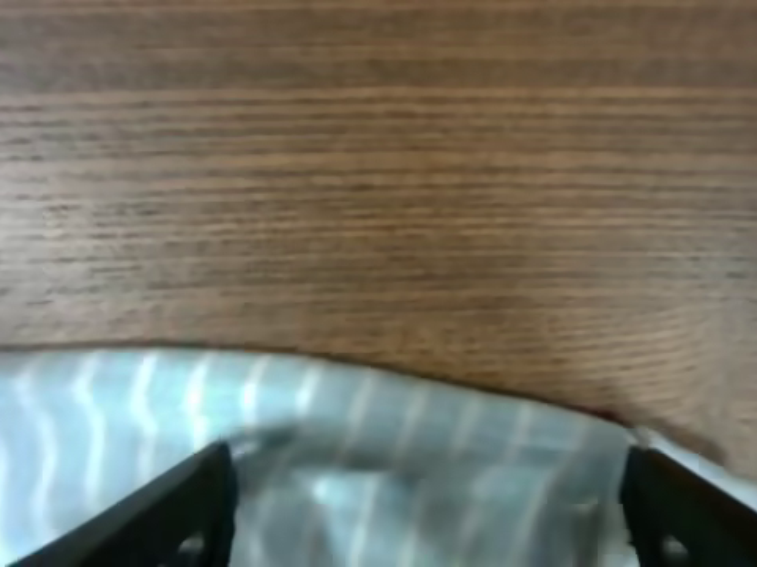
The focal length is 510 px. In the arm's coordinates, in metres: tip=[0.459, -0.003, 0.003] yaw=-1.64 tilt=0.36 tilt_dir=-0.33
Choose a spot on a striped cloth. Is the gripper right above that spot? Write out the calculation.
Striped cloth: at (409, 471)
Where the gripper would land: (436, 451)
Gap right in the picture ≈ -0.006 m
Gap up in the picture ≈ -0.003 m
Picture right, in the arm's axes = (cos(yaw), sin(yaw)) = (cos(-1.64), sin(-1.64)) = (-0.069, -0.998)
Picture up, in the arm's axes = (-sin(yaw), cos(yaw)) = (0.998, -0.069)
Move = gap right × picture right + gap up × picture up = -0.006 × (-0.069, -0.998) + (-0.003) × (0.998, -0.069) = (-0.003, 0.006) m
New position = tip + move = (0.459, -0.003) + (-0.003, 0.006) = (0.456, 0.003) m
Distance to move = √((-0.003)² + 0.006²) = 0.007 m
Lined up (within 0.02 m)? 0.007 < 0.02, so yes
